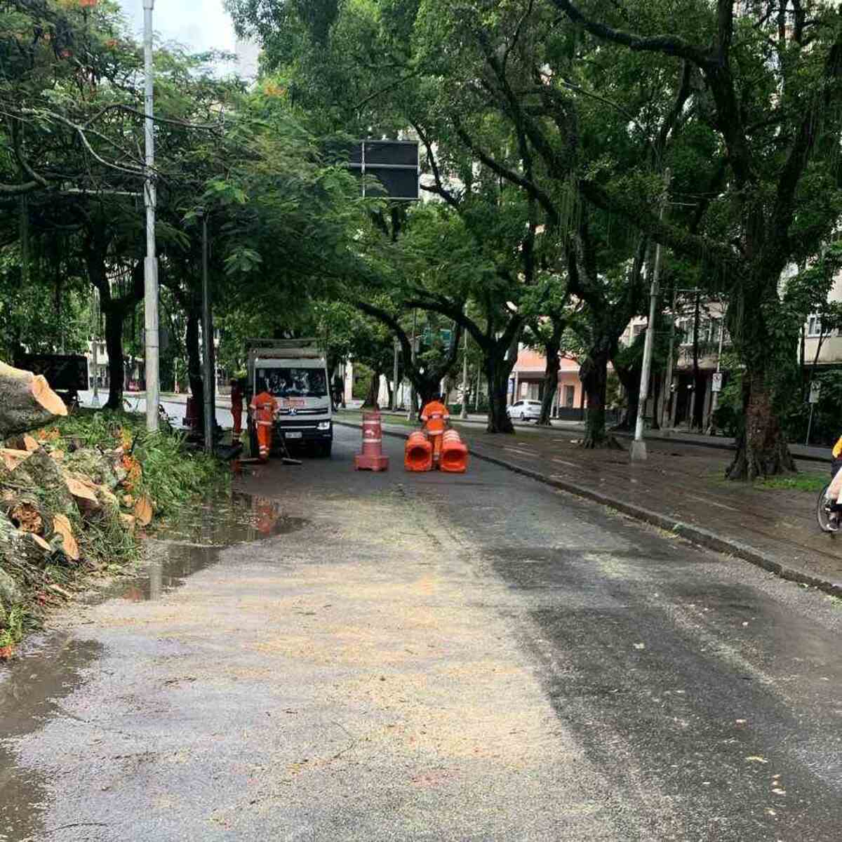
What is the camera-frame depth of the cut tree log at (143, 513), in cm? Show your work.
Opposite edges: (143, 495), (143, 526)
Actual span parallel to the image plane: about 37.1 cm
Span in pixels = 526 - 495 = 31 px
Focal length: about 800 px
Depth = focal length * actual span / span in pixels = 800 * 37.1 / 31 = 957.4 cm
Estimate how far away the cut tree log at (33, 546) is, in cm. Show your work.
Opposite edges: (19, 548), (52, 548)
Actual span parallel to the image plane: about 26.6 cm
Span in pixels = 52 - 19 = 33 px
Depth = focal length * actual span / span in pixels = 800 * 26.6 / 33 = 644.8 cm
